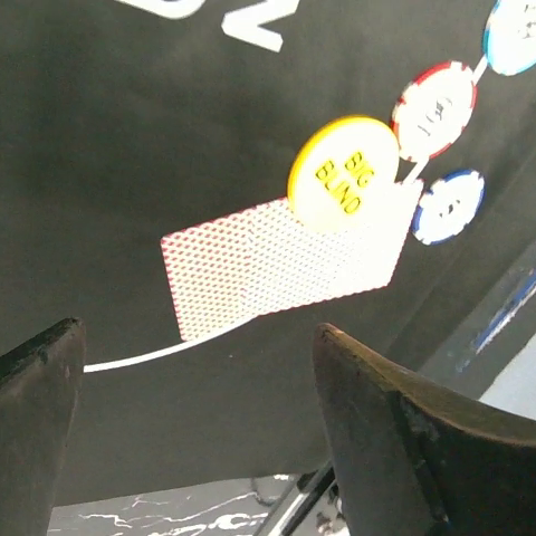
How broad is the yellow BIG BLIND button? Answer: I'd estimate 0.051 m.
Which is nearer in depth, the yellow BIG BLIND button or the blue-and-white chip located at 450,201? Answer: Looks like the yellow BIG BLIND button.
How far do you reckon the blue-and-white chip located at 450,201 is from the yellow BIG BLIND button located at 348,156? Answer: approx 0.077 m
